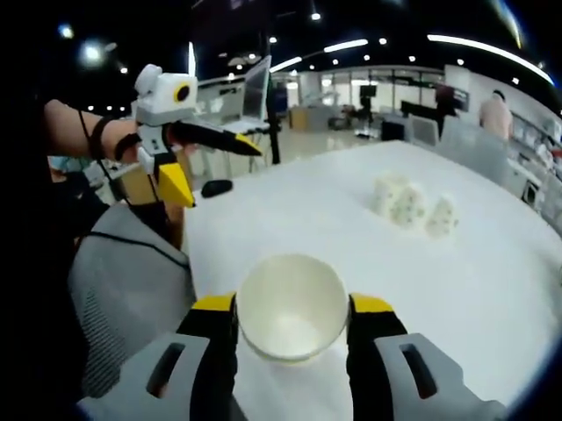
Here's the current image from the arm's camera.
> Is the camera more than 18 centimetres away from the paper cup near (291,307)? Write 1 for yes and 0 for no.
0
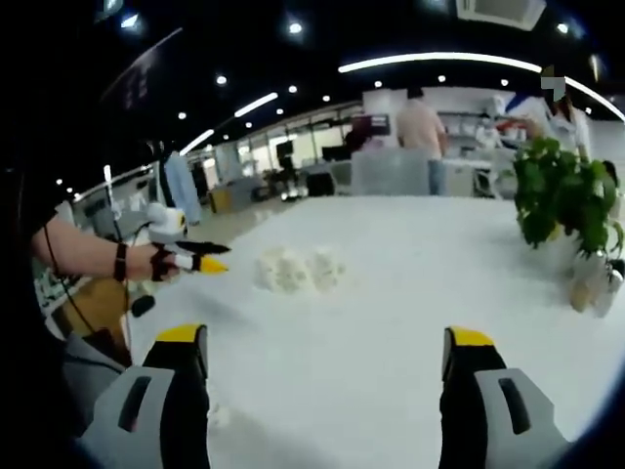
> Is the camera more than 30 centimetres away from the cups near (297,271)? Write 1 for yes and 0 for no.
1
